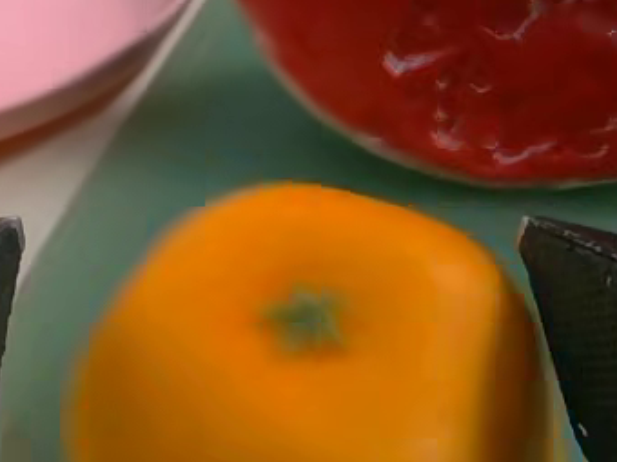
Q: Please estimate how far pixel column 137, row 167 lies from pixel column 558, row 134. I need it in cm.
A: 10.5cm
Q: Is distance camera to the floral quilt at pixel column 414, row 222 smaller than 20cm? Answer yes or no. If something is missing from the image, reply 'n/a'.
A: n/a
